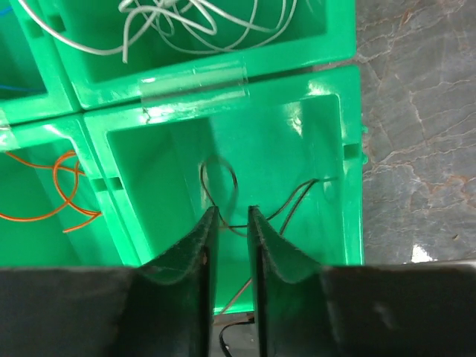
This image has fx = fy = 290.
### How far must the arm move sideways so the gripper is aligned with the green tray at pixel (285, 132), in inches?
right by 1.4 inches

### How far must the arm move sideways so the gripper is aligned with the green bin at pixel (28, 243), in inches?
left by 6.1 inches

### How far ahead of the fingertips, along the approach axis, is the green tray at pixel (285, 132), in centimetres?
approximately 7.2 centimetres

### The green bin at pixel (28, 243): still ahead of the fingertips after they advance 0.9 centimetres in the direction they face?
yes

